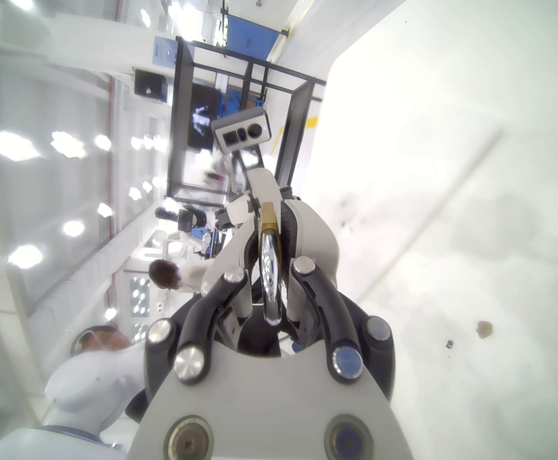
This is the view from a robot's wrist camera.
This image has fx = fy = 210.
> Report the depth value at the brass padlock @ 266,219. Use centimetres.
10.8 cm.
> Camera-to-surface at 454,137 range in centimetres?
18.8 cm.
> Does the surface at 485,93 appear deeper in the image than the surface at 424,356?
No.
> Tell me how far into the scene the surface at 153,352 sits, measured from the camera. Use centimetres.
6.6 cm.
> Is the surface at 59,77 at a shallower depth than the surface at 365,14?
No.
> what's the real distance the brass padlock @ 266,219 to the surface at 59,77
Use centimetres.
446.3 cm.
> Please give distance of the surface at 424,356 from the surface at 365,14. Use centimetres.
211.0 cm.
